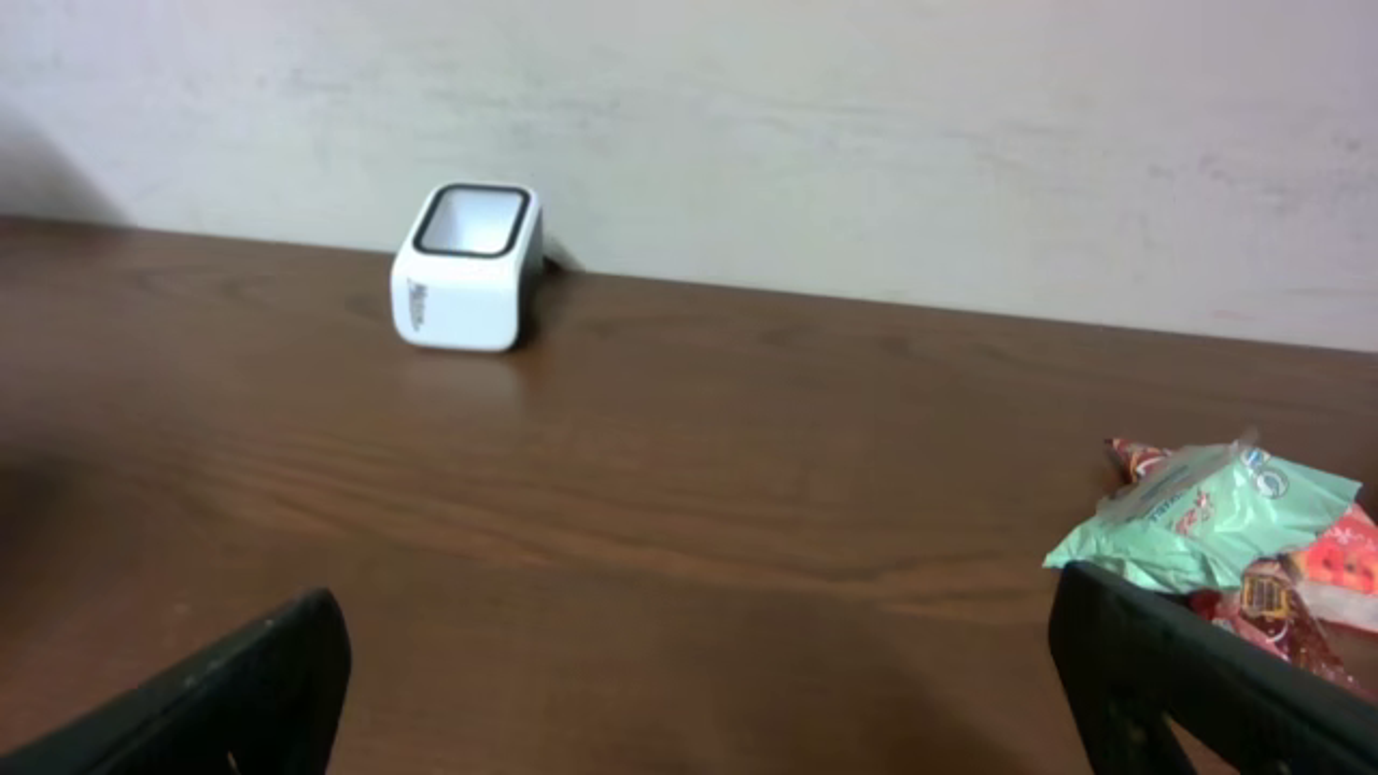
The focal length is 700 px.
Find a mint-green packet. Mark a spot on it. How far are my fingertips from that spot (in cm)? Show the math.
Where the fingertips would meet: at (681, 640), depth ~ 9.5 cm
Mint-green packet: at (1228, 506), depth ~ 31.7 cm
Ahead = object depth - fingertip depth = 31.7 - 9.5 = 22.2 cm
Right of the fingertips ~ 25.1 cm
Down from the fingertips ~ 2.2 cm
Total distance = sqrt(ahead**2 + right**2 + down**2) = sqrt(22.2**2 + 25.1**2 + 2.2**2) = 33.6 cm
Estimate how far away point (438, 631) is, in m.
0.291
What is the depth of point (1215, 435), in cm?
44.6
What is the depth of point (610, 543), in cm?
34.0
